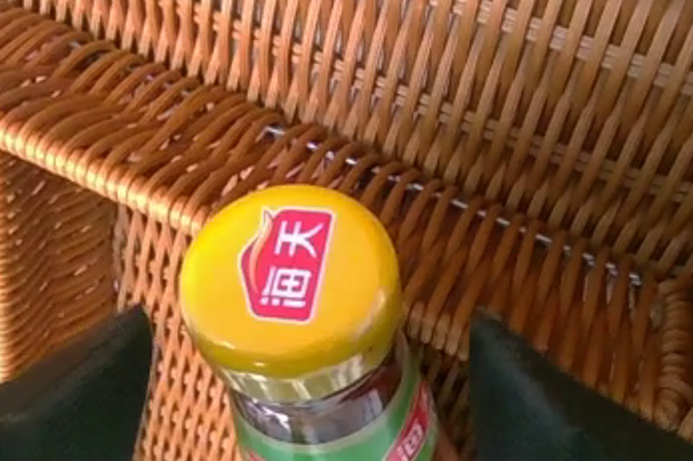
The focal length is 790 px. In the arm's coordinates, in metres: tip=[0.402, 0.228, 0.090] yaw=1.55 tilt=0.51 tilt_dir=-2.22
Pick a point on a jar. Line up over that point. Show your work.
Jar: at (290, 276)
Where the gripper would land: (404, 193)
Offset right in the picture ≈ 0.008 m, ignoring height (the point only appears left of the landing spot because of the viewpoint)
Offset up in the picture ≈ 0.028 m, ignoring height (the point only appears below the landing spot because of the viewpoint)
Picture right, in the arm's axes = (cos(yaw), sin(yaw)) = (cos(1.55), sin(1.55)) = (0.021, 1.000)
Picture up, in the arm's axes = (-sin(yaw), cos(yaw)) = (-1.000, 0.021)
Move = offset right × picture right + offset up × picture up = 0.008 × (0.021, 1.000) + 0.028 × (-1.000, 0.021) = (-0.028, 0.009) m
New position = tip + move = (0.402, 0.228) + (-0.028, 0.009) = (0.374, 0.237) m
Distance to move = √((-0.028)² + 0.009²) = 0.029 m
Lined up before the move (within 0.02 m)? 0.029 ≥ 0.02, so no
